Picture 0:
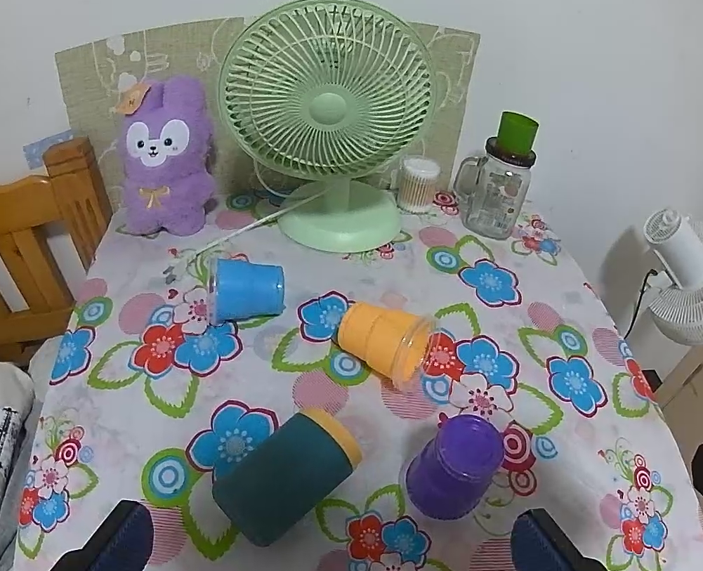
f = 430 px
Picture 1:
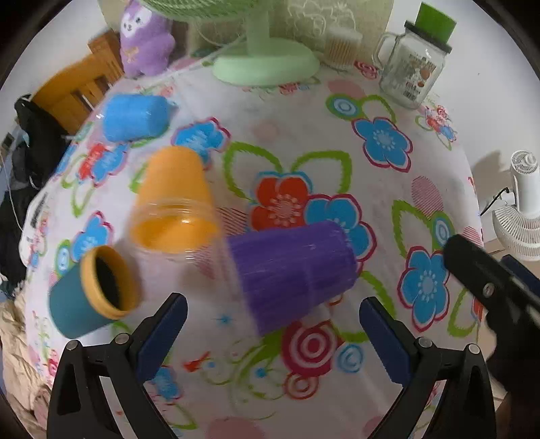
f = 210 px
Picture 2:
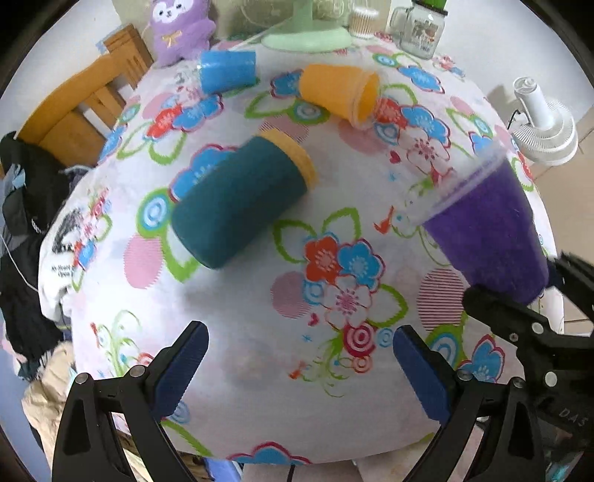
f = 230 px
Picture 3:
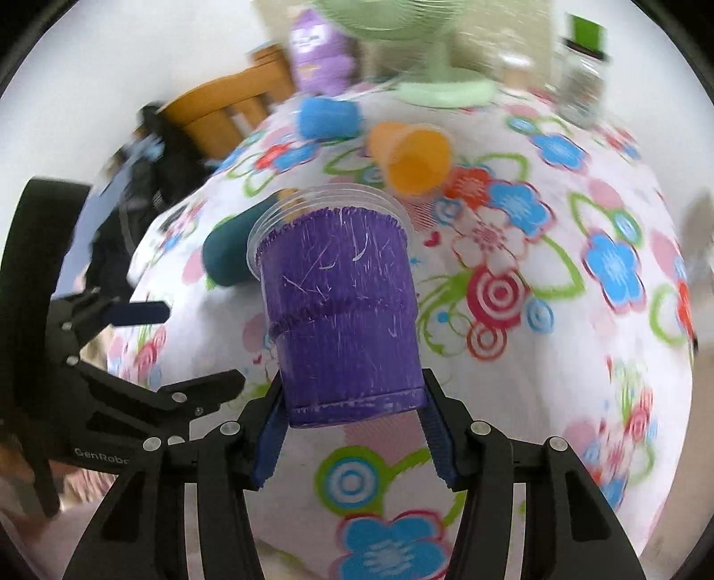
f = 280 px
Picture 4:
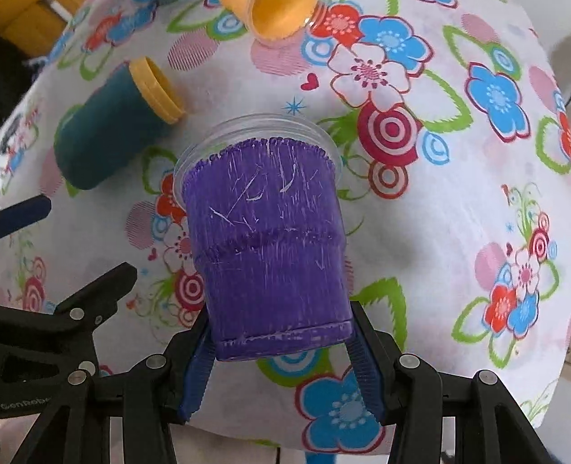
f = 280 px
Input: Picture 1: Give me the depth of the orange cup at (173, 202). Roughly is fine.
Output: 0.11 m
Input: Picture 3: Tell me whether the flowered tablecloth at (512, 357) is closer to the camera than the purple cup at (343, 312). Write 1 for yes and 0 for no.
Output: 0
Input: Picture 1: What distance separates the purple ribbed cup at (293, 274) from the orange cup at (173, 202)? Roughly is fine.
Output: 0.08 m
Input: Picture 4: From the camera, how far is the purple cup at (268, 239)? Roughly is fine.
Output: 0.09 m
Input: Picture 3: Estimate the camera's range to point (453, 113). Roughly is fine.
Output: 0.30 m
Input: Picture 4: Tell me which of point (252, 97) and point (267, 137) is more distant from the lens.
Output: point (252, 97)
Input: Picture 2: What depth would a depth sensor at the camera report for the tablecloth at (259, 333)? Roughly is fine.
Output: 0.17 m
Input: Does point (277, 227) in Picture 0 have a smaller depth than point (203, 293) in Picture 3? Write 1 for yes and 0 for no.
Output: 0
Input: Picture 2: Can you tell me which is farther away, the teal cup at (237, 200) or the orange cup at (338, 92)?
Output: the orange cup
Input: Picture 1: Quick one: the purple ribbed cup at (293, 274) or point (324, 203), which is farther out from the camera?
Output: point (324, 203)
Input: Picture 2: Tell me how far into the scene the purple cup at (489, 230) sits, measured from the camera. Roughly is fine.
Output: 0.07 m
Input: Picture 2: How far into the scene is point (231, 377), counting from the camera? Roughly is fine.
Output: 0.17 m
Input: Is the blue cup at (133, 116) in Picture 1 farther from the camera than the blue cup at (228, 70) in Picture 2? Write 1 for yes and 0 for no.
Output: 0
